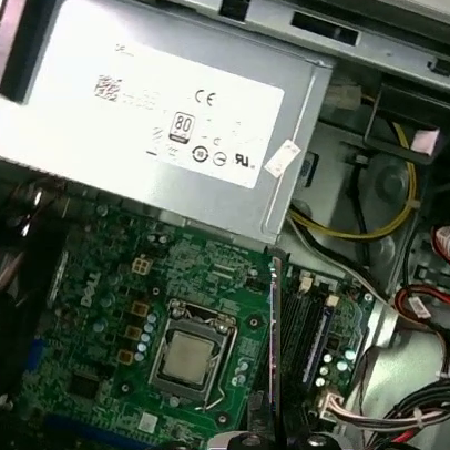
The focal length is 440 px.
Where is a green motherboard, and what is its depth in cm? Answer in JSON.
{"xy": [150, 345], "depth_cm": 32.0}
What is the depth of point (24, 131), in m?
0.18
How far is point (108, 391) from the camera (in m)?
0.32
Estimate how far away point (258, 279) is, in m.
0.32
